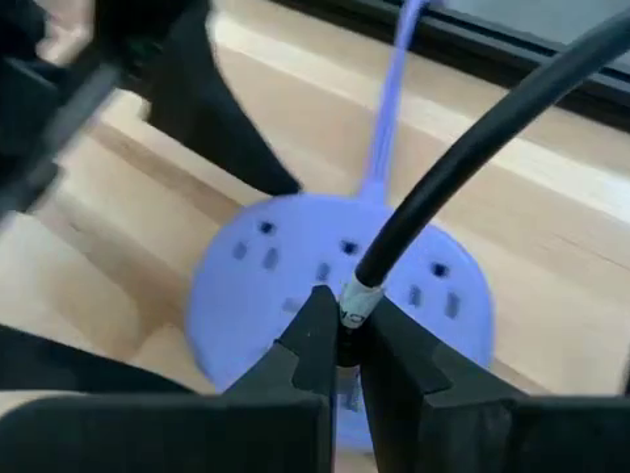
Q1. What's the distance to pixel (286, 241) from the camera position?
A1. Roughly 6.3 in from the viewpoint.

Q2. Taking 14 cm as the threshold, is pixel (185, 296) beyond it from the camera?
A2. Yes.

